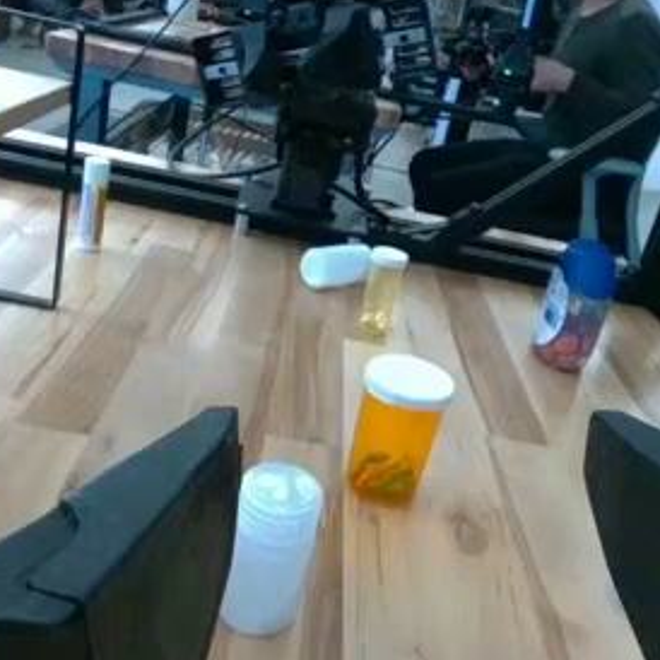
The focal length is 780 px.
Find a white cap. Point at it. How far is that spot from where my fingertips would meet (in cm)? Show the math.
Where the fingertips would meet: at (431, 449), depth ≈ 11.0 cm
White cap: at (410, 381), depth ≈ 38.6 cm
Forward = object depth − fingertip depth = 38.6 − 11.0 = 27.6 cm
Right of the fingertips ≈ 1.5 cm
Down from the fingertips ≈ 1.5 cm
Distance = √(forward² + right² + down²) = √(27.6² + 1.5² + 1.5²) = 27.7 cm
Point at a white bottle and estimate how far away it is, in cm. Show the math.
Position in the image: (275, 502)
Opposite edges: (260, 634), (286, 465)
Size in pixels = √((286 − 260)² + (634 − 465)²) = 171 px
Physical size ≈ 6.9 cm
Distance from the camera = focal length × physical size / size in pixels = 780 × 6.9 / 171 = 31.5 cm
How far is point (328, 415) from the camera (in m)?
0.47
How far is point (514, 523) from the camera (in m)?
0.41
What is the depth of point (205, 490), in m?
0.08
